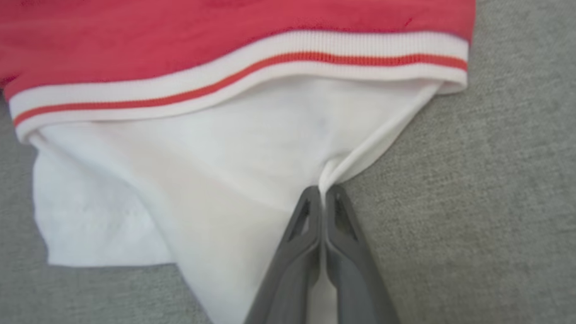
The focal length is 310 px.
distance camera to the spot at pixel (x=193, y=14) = 135 mm
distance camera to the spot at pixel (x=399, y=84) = 101 mm
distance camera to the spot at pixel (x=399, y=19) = 105 mm
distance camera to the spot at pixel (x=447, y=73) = 94 mm
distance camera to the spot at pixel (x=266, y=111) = 113 mm
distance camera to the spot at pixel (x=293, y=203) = 102 mm
